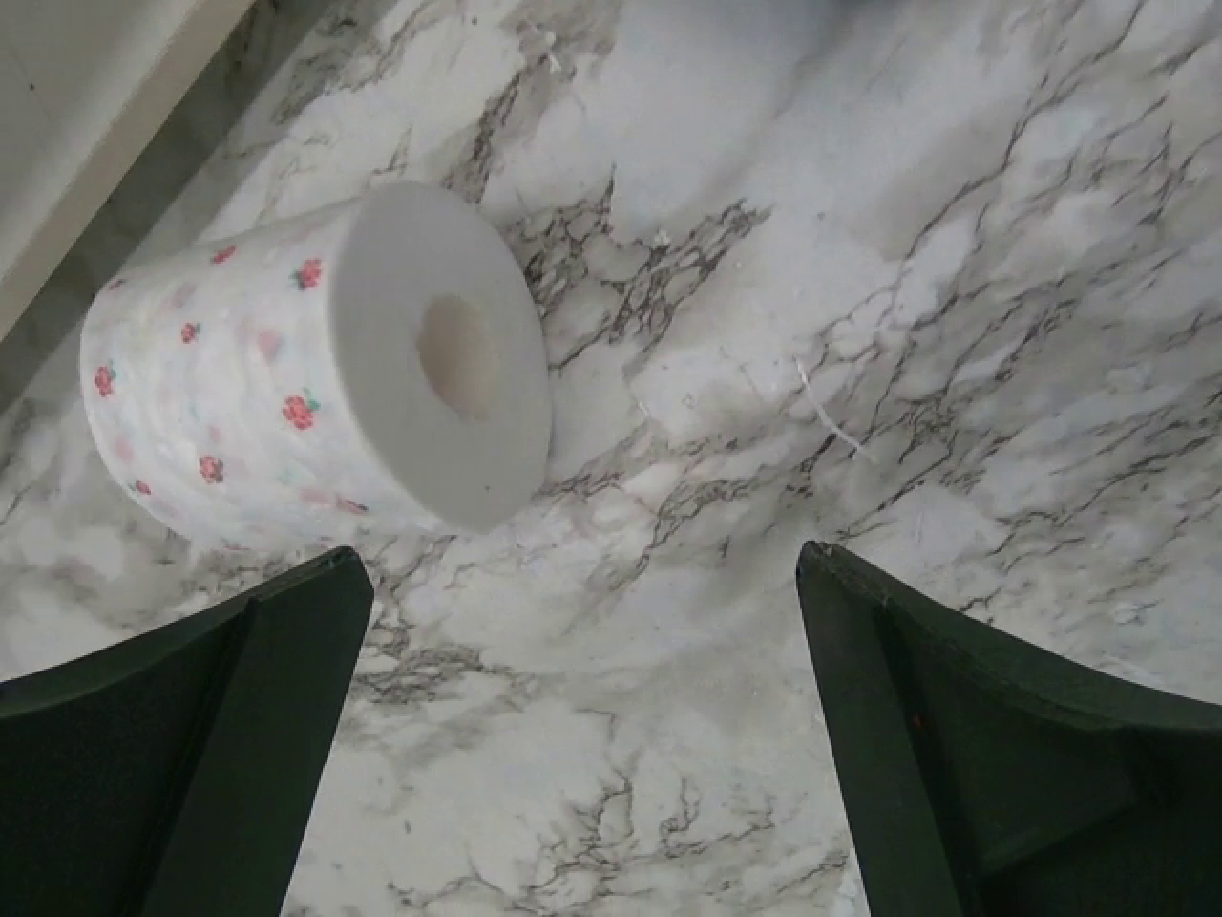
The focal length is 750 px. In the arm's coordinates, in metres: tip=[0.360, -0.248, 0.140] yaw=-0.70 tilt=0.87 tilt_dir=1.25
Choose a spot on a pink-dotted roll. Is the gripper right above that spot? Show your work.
Pink-dotted roll: pixel (316, 373)
Where the gripper would land: (735, 492)
Gap right in the picture ~ -0.083 m
Gap up in the picture ~ 0.039 m
Picture right, in the arm's axes = (cos(yaw), sin(yaw)) = (cos(-0.70), sin(-0.70)) = (0.765, -0.644)
Picture up, in the arm's axes = (-sin(yaw), cos(yaw)) = (0.644, 0.765)
Move = gap right * picture right + gap up * picture up = -0.083 * (0.765, -0.644) + 0.039 * (0.644, 0.765) = (-0.038, 0.083) m
New position = tip + move = (0.360, -0.248) + (-0.038, 0.083) = (0.322, -0.165) m
Length of the move = sqrt((-0.038)**2 + 0.083**2) = 0.091 m
Lined up (within 0.02 m)? 0.091 >= 0.02, so no
